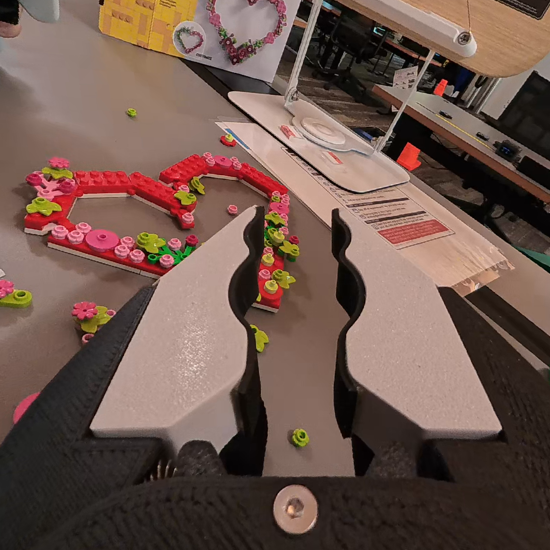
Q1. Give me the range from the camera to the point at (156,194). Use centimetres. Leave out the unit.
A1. 25.9

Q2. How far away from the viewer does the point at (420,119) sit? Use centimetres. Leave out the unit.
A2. 149.0

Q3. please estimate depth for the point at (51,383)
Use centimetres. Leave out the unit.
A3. 7.6

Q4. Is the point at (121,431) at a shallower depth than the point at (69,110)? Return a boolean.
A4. True

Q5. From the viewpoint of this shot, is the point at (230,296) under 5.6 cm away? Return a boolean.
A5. False

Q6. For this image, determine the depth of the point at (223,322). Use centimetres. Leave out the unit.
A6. 8.6

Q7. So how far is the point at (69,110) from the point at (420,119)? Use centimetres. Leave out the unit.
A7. 149.9

